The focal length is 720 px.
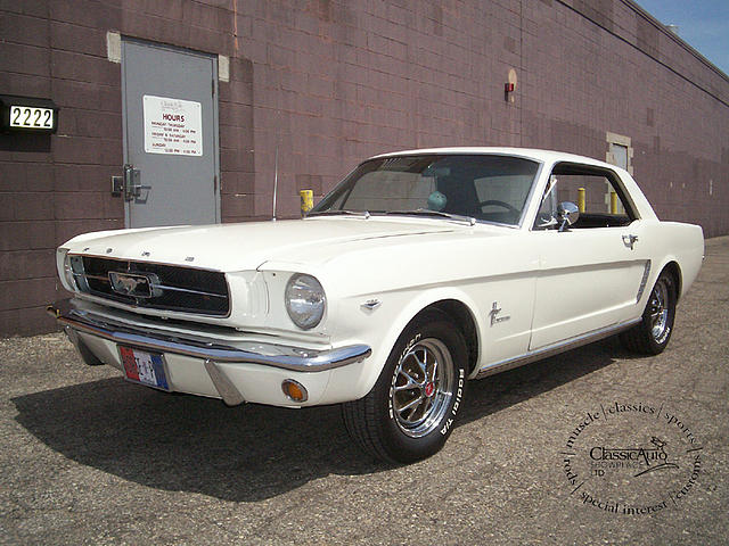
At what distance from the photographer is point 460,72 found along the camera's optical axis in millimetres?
11297

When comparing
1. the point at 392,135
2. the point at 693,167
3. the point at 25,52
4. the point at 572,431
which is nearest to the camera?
the point at 572,431

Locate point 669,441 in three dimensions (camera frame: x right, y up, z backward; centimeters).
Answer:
(147, -81, -349)

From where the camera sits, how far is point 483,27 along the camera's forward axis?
1191 centimetres

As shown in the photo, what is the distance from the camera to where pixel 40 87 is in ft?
19.7

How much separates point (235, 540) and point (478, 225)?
6.84ft

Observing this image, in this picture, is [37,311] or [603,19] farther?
[603,19]

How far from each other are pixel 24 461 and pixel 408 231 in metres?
2.04

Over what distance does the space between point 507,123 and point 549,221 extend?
30.1 feet

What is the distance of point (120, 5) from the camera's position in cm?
652

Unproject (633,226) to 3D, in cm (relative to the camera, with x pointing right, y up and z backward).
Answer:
(184, 32, -496)

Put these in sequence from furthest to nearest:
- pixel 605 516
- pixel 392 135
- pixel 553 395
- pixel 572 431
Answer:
pixel 392 135 → pixel 553 395 → pixel 572 431 → pixel 605 516

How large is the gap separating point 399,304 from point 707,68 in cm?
2666

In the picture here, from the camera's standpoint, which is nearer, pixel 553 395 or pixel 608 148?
pixel 553 395

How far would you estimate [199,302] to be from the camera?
298cm

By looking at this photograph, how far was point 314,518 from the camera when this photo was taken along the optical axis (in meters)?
2.66

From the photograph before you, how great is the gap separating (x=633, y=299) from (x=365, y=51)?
18.4ft

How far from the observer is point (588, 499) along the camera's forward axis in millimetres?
2836

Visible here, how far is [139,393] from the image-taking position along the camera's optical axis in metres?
4.28

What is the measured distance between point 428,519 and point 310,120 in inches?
257

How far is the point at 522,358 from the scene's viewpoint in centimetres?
378

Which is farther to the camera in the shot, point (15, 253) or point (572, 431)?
point (15, 253)

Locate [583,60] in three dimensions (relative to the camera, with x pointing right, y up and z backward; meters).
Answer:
(4.82, 4.67, -15.93)
